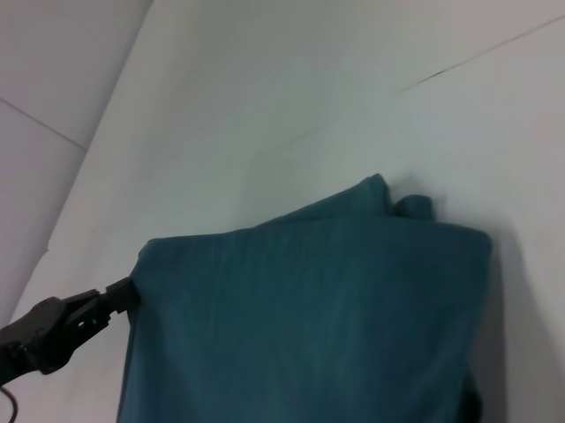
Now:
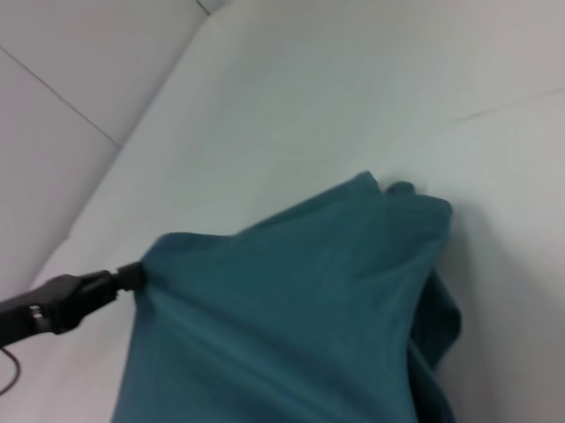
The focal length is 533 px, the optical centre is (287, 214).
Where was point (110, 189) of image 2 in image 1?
[82, 194]
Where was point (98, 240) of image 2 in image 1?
[77, 249]
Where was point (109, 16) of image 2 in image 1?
[50, 15]
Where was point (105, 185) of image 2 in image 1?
[76, 191]
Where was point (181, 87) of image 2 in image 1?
[137, 78]
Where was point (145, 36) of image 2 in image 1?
[91, 30]
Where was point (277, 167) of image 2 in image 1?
[245, 152]
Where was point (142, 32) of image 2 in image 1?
[88, 26]
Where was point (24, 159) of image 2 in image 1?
out of view
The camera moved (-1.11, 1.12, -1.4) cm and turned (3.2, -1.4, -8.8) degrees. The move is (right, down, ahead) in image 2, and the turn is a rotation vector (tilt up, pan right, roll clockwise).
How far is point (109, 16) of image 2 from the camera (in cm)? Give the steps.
In image 1: (50, 15)
Lens distortion: small
With the camera's turn undone = (50, 15) rotated by (-3.2, 1.4, 8.8) degrees = (100, 18)
Parallax in x = 100 - 109 = -9 px, too small to triangulate
Estimated depth ≈ 102.0 cm
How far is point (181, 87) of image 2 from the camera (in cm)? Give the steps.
In image 1: (137, 78)
Lens distortion: small
With the camera's turn undone = (137, 78) rotated by (-3.2, 1.4, 8.8) degrees = (173, 90)
Parallax in x = 173 - 181 = -8 px, too small to triangulate
Estimated depth ≈ 97.7 cm
